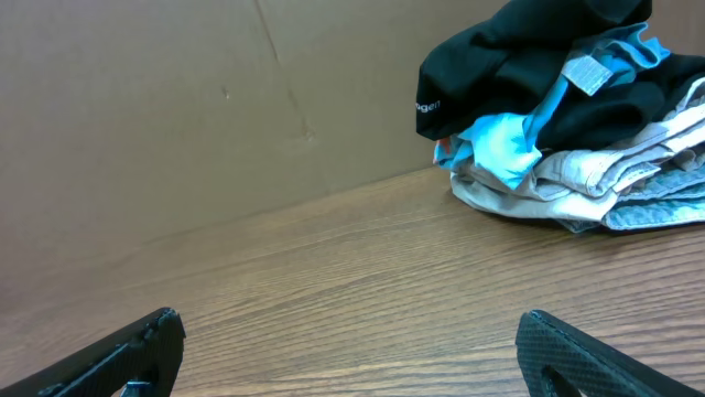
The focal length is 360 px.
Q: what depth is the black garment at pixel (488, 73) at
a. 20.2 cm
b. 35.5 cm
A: b. 35.5 cm
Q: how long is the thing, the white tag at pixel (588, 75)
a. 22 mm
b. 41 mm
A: b. 41 mm
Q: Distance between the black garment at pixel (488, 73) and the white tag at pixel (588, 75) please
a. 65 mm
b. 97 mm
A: b. 97 mm
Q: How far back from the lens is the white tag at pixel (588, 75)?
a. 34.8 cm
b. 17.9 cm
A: a. 34.8 cm
